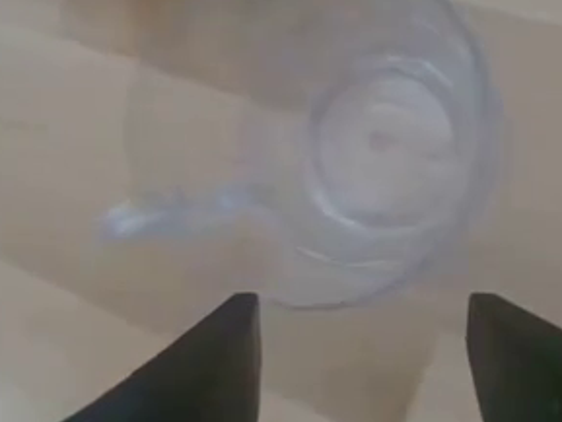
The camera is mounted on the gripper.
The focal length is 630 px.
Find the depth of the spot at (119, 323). approx. 24.4 centimeters
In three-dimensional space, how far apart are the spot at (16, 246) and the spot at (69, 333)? approx. 4.2 centimeters
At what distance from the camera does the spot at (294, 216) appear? approx. 21.6 centimeters
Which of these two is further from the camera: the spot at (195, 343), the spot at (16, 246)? the spot at (16, 246)
